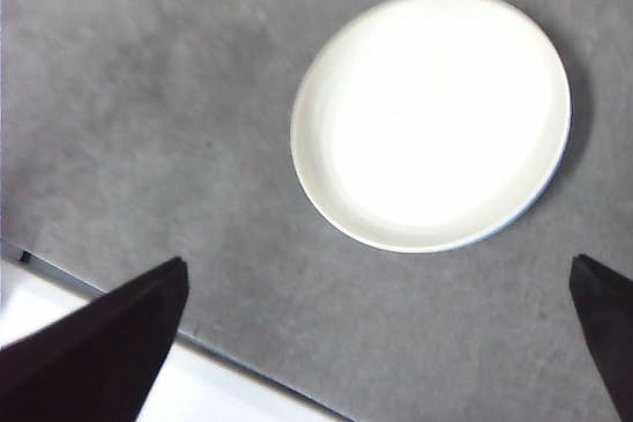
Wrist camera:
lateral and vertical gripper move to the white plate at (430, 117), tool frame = right by 0.039 m, down by 0.051 m
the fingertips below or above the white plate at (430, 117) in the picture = below
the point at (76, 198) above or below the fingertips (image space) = above
